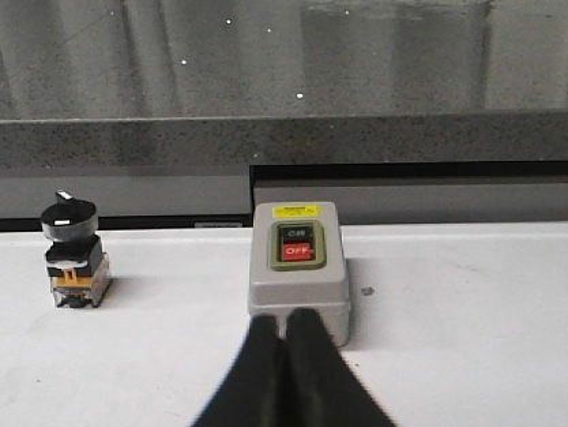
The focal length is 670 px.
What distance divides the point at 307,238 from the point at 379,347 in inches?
3.07

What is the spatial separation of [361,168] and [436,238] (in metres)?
0.078

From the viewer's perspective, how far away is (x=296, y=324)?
10.8cm

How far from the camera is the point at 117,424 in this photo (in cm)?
35.9

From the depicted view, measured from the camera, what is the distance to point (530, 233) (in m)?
0.515

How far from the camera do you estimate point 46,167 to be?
512 mm

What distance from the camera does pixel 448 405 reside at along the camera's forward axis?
0.362 meters

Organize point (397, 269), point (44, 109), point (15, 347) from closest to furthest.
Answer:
point (15, 347), point (397, 269), point (44, 109)

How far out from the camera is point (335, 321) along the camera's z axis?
0.392 m

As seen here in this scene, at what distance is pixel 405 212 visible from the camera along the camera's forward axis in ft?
1.762

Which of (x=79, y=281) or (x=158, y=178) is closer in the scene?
(x=79, y=281)

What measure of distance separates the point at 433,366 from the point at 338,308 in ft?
0.206

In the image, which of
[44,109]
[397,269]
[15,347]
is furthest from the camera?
[44,109]

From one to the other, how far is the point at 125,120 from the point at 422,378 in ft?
0.903

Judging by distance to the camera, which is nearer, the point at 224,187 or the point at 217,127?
the point at 217,127

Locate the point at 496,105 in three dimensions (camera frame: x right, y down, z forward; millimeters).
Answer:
(156, -79, 492)

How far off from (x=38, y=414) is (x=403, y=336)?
0.212m

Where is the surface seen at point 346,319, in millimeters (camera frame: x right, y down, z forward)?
(37, 62, 396)

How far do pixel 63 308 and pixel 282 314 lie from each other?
0.515ft

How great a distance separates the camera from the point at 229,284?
1.539ft

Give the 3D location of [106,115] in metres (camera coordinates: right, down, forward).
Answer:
(-0.133, -0.074, 0.501)

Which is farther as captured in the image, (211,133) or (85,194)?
(85,194)

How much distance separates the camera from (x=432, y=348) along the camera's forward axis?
0.402 metres
